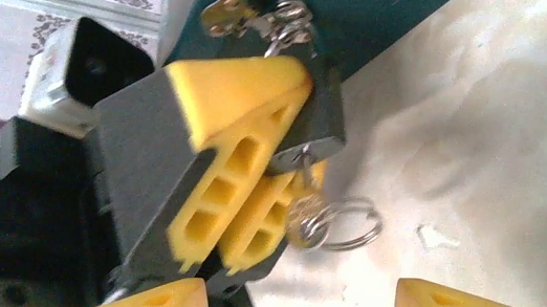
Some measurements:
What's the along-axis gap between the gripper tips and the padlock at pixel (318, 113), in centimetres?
4.1 centimetres
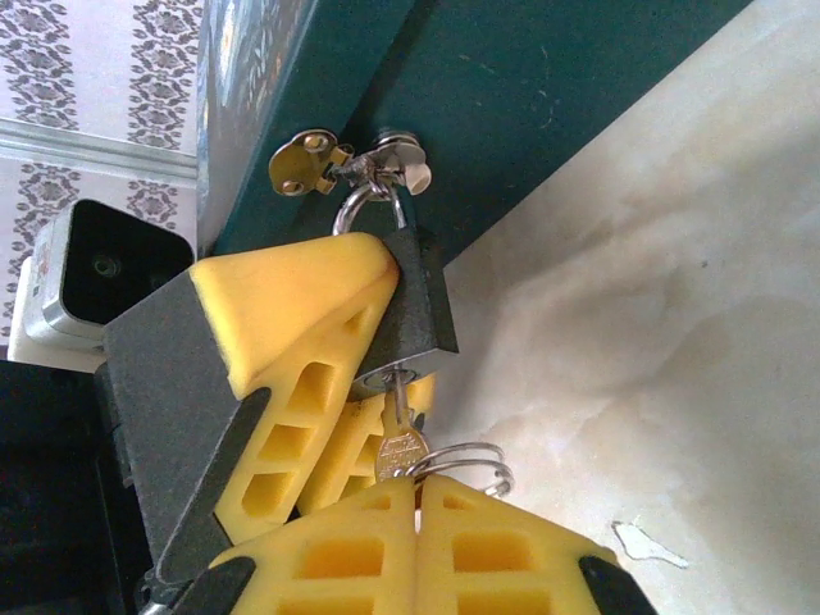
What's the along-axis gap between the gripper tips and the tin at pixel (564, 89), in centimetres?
4.7 centimetres
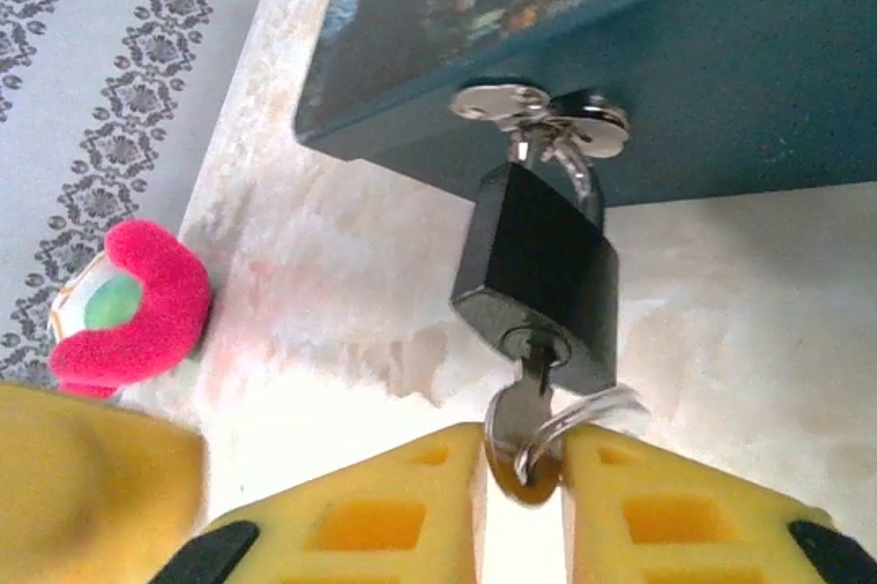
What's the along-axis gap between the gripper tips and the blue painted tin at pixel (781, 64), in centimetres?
2.1 centimetres
